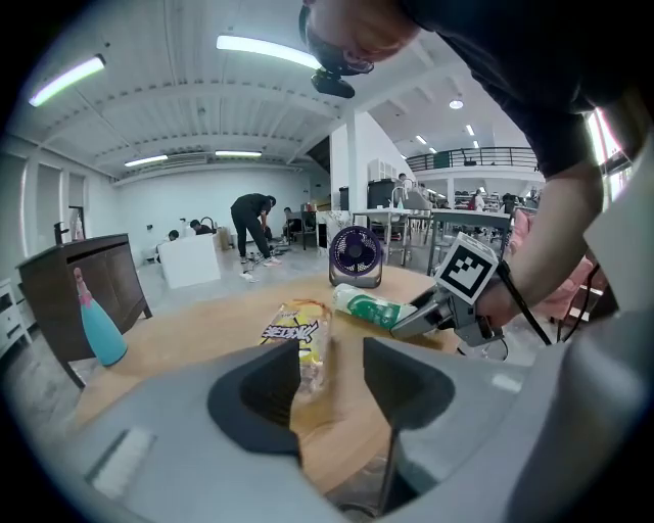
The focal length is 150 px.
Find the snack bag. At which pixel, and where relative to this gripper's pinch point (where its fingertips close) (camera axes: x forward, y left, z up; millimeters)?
(294,330), offset (79, 53, -34)

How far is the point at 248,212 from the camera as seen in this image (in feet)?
6.914

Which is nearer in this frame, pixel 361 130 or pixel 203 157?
pixel 361 130

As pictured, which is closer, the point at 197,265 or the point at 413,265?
the point at 197,265

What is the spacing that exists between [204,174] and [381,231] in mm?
5105

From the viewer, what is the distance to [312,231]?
369.9cm

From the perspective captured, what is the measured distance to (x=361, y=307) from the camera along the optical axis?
0.311 metres

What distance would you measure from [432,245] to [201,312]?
1792mm

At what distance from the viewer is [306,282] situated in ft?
1.753

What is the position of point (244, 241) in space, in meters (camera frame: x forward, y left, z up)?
(2.525, 1.506, 0.389)

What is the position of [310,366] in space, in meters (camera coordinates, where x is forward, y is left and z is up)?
(0.148, 0.021, -0.111)

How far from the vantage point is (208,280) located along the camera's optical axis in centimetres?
170.5

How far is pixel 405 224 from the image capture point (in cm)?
204.3

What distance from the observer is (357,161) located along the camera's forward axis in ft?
7.530

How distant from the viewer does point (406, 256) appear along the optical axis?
2.122 m

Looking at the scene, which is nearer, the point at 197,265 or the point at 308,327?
the point at 308,327

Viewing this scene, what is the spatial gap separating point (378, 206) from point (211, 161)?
481.8 centimetres

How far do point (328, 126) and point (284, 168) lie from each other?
8.515 ft
